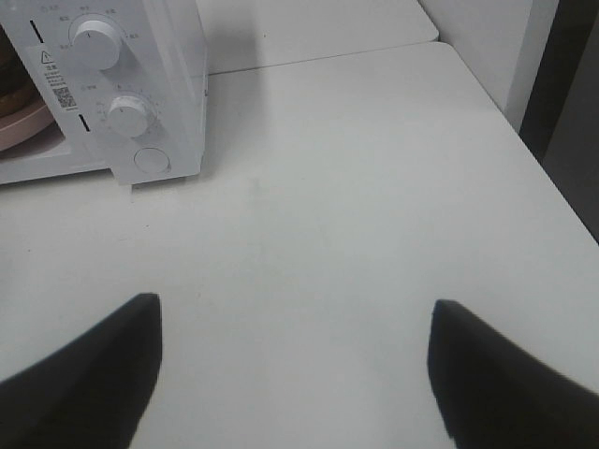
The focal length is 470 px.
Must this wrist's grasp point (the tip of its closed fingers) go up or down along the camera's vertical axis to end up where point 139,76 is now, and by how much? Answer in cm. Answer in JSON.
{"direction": "up", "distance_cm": 14.9}

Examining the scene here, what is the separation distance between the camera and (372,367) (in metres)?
0.366

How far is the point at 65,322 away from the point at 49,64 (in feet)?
0.741

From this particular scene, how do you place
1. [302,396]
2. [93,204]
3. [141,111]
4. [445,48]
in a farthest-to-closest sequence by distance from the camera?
[445,48]
[93,204]
[141,111]
[302,396]

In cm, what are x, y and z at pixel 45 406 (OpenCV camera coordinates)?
(-3.6, 2.8, 6.8)

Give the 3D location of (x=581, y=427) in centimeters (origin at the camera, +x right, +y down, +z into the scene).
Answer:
(4.1, 3.2, 6.8)

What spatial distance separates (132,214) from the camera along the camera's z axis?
0.505 m

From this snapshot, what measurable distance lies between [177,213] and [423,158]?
0.903 feet

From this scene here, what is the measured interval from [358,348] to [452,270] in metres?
0.113

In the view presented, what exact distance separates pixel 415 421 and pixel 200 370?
0.168 metres

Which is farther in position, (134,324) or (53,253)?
(53,253)

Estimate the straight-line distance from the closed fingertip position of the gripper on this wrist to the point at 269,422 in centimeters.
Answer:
25.8

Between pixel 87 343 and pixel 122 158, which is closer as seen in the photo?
pixel 87 343

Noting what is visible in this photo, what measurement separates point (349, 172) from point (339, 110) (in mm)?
115

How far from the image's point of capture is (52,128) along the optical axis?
0.536 metres

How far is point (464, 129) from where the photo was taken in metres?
0.548

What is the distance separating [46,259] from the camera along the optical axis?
1.553 ft

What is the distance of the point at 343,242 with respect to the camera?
452 millimetres

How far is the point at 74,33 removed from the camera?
387 millimetres

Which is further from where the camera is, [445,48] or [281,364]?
[445,48]

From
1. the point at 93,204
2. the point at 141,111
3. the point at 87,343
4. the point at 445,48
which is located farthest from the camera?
the point at 445,48

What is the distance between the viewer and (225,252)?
45.8 cm

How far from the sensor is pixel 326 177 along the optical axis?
0.516 metres

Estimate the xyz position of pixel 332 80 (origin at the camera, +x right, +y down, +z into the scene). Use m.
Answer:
(0.045, -0.175, 0.644)

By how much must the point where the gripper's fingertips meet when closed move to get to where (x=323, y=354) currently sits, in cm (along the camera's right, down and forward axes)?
(1.8, 8.6, 25.6)

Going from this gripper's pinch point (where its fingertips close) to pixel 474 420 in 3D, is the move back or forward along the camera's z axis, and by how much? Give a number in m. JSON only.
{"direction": "back", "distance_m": 0.023}

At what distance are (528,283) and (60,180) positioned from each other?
50.7 cm
